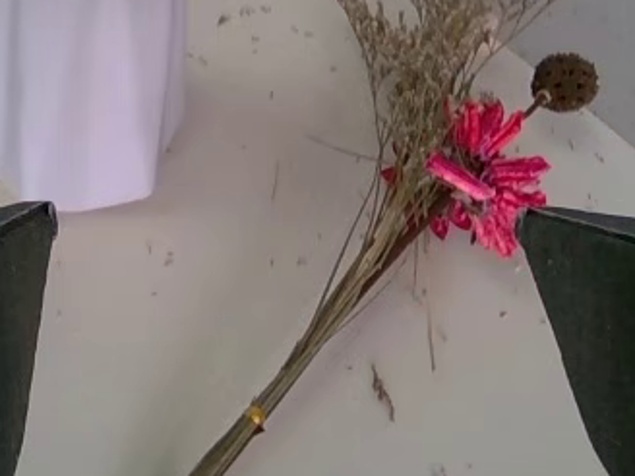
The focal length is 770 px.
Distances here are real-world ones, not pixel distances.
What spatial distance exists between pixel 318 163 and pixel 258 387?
0.100 m

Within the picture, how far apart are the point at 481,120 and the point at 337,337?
0.093m

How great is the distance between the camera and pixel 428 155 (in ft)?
0.906

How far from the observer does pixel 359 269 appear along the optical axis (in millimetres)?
272

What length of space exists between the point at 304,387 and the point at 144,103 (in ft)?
0.372

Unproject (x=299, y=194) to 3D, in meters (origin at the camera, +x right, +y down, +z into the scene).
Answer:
(-0.008, -0.018, 0.311)

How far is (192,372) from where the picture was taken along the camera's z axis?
0.866 feet

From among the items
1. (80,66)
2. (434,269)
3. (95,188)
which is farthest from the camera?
(434,269)

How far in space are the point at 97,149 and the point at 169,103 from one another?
3.0 centimetres

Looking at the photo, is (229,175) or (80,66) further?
(229,175)

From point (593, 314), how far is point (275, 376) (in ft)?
0.555

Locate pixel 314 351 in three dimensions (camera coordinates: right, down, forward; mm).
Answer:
(-2, 37, 258)

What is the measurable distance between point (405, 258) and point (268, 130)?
77 mm

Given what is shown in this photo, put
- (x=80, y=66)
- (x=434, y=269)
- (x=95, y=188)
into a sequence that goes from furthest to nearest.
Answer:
1. (x=434, y=269)
2. (x=95, y=188)
3. (x=80, y=66)

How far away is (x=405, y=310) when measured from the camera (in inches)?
11.97

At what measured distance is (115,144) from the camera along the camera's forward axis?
0.805ft

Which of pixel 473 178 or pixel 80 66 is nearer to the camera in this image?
pixel 80 66

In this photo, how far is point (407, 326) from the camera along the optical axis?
302 mm

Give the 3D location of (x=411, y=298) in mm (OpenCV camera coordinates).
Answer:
(35, 23, 307)

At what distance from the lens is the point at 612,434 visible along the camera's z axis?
90mm

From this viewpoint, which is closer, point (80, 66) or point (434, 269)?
point (80, 66)

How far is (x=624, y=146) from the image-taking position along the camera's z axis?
39.1 cm

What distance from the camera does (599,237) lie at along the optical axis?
91 mm
